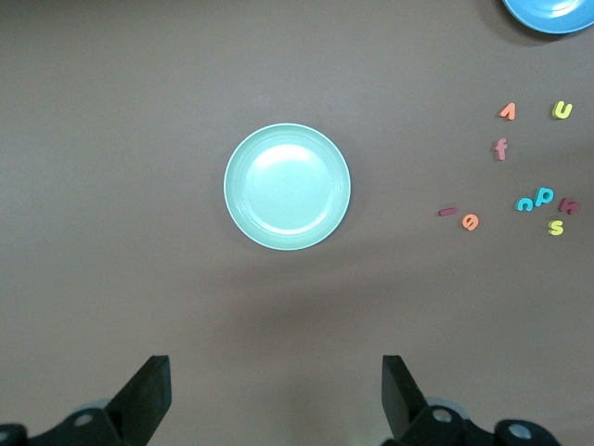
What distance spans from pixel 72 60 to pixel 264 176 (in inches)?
13.58

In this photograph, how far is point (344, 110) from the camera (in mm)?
565

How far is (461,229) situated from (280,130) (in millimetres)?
336

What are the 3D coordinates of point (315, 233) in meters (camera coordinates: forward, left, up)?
(0.580, -0.024, -0.011)

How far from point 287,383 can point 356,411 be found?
0.448ft

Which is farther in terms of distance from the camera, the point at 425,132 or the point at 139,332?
the point at 139,332

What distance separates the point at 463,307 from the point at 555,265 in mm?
168

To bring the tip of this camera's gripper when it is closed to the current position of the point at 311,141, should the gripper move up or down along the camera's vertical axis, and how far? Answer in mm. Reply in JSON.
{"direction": "up", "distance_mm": 195}

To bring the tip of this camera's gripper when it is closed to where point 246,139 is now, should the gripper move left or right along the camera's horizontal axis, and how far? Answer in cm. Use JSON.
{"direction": "left", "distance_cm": 7.1}

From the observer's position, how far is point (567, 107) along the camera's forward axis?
557 mm

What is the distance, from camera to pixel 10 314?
618mm

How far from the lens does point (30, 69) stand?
0.556 m

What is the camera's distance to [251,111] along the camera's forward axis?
56.5 cm

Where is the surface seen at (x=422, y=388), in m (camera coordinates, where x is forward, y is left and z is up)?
(0.636, -0.219, -0.288)

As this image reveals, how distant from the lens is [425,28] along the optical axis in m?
0.544

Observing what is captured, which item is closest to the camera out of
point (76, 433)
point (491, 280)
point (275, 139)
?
point (76, 433)

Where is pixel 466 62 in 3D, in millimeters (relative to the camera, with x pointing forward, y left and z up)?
(552, -258, 254)

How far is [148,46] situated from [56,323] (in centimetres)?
49.0

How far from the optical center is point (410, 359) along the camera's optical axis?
2.061ft

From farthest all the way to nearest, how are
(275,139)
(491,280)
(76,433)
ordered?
(491,280)
(275,139)
(76,433)

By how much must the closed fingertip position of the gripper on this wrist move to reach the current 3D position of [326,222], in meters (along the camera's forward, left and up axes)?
(0.415, -0.053, 0.070)

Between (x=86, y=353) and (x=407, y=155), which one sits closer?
(x=407, y=155)

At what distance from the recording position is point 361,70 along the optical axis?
555 mm

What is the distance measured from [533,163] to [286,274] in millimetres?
440

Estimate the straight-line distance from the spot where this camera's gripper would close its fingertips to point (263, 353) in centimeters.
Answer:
49.3

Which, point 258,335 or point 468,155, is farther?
point 258,335

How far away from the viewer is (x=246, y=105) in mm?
564
